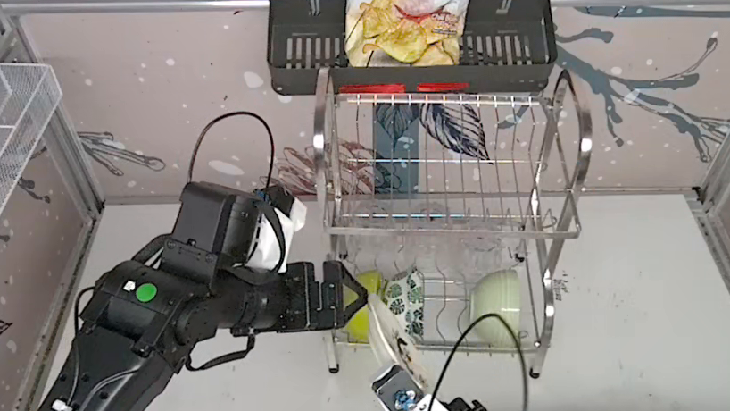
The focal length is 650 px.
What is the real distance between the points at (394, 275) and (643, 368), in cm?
42.0
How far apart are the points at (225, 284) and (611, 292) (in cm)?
74.8
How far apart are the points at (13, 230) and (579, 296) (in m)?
0.927
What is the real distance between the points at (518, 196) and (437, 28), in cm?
31.6
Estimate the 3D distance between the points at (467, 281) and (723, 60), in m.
0.559
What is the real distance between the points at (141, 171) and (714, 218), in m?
1.112
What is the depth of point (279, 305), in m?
0.616
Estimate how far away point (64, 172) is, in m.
1.185
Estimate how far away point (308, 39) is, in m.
0.967
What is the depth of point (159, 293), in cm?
48.3
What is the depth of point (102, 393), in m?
0.446
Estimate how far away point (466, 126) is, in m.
1.182
